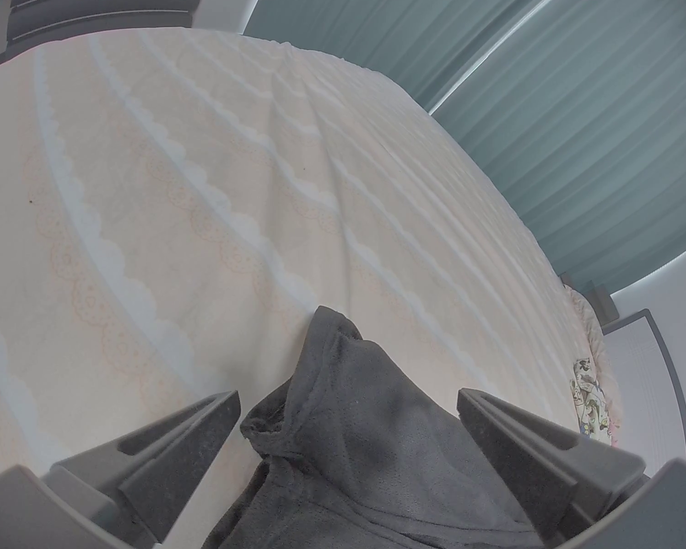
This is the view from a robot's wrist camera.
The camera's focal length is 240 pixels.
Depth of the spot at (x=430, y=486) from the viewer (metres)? 0.109 m.
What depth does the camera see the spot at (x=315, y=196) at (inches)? Looks like 7.8 in.
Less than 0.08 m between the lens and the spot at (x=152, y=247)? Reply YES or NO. NO
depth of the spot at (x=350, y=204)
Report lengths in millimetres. The depth is 223 mm.
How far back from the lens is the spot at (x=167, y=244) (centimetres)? The camera is 11.5 cm from the spot at (x=167, y=244).
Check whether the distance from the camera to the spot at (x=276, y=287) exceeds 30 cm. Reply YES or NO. NO
